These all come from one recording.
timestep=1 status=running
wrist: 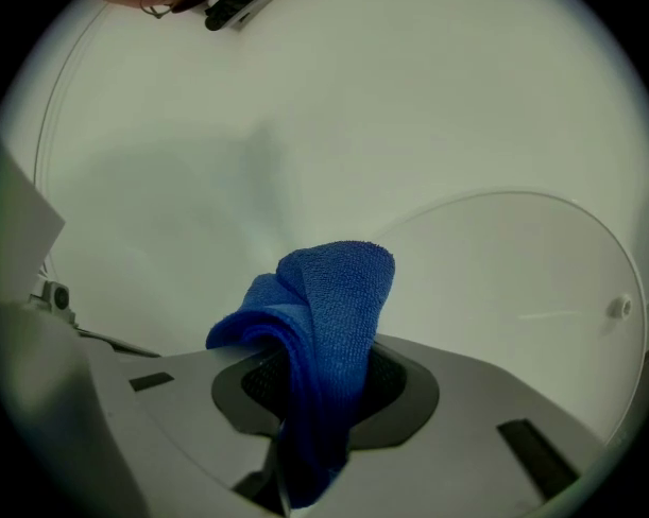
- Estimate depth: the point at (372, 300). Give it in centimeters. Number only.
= 8.5
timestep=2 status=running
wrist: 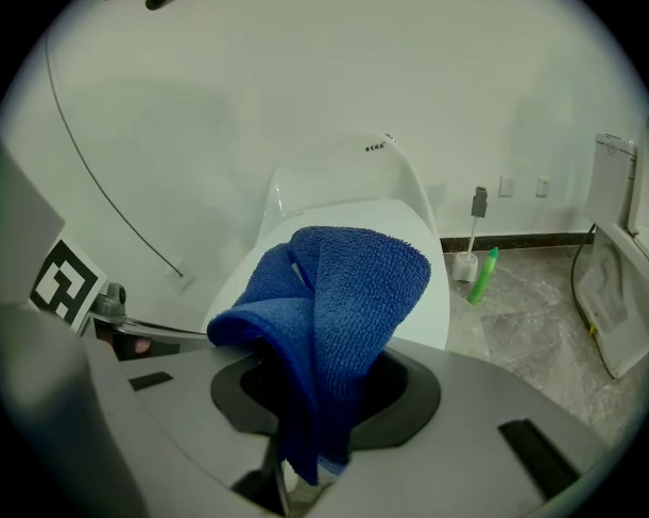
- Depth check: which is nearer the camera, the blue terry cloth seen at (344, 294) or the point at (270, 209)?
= blue terry cloth seen at (344, 294)
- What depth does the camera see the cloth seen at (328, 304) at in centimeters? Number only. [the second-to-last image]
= 8.3
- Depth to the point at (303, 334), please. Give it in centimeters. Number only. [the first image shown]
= 7.0
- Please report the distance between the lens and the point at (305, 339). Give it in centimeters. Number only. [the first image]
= 7.0
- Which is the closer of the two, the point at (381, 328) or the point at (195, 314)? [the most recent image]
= point at (381, 328)
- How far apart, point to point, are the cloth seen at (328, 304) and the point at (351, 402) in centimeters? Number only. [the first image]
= 5.8
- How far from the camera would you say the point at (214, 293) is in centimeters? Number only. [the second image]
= 63.1
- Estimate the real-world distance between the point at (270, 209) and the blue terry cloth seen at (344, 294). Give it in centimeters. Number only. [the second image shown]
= 42.6
